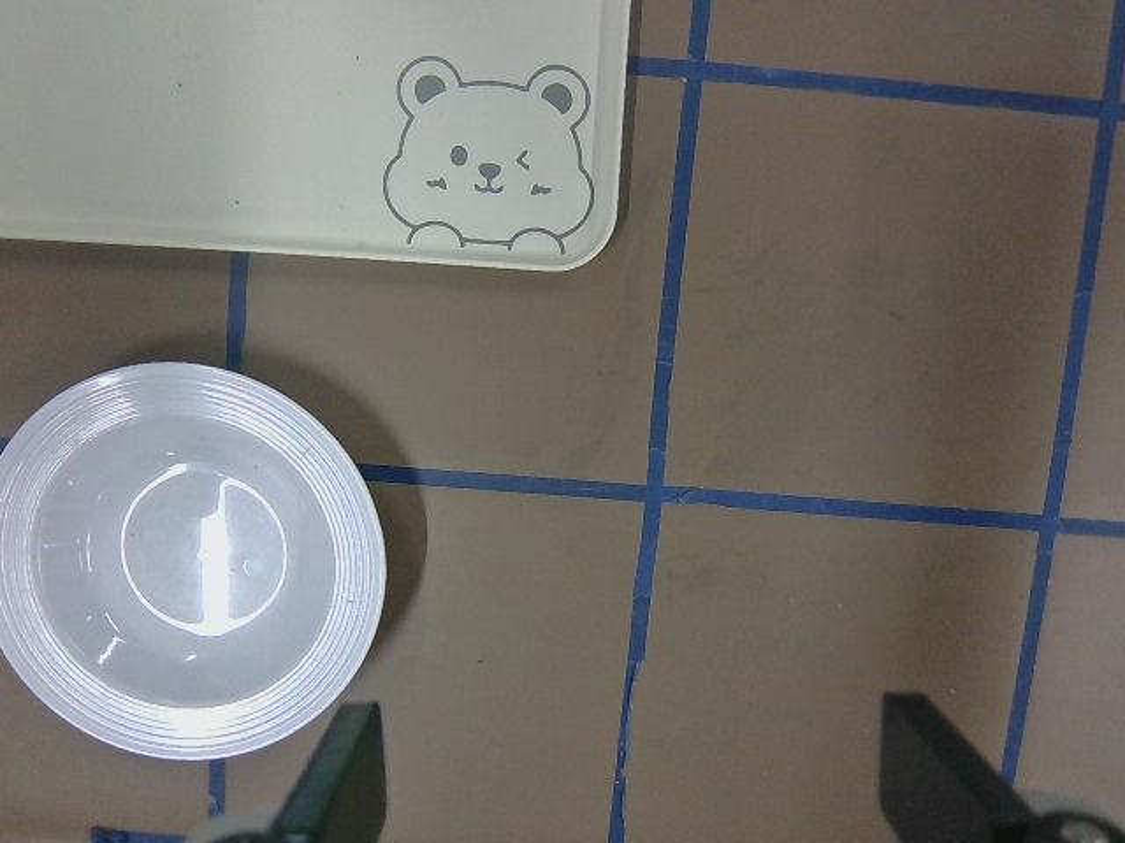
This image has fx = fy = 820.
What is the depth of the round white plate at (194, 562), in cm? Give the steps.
Physical span ≈ 22.5 cm
Edge pixels: (192, 366), (192, 757)
Span in the image = 757 − 366 = 391 px
Distance from the camera = focal length × physical span / span in the image = 820 × 22.5 / 391 = 47.2 cm
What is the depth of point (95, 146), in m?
0.447
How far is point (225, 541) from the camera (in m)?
0.473
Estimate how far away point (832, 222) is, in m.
0.463
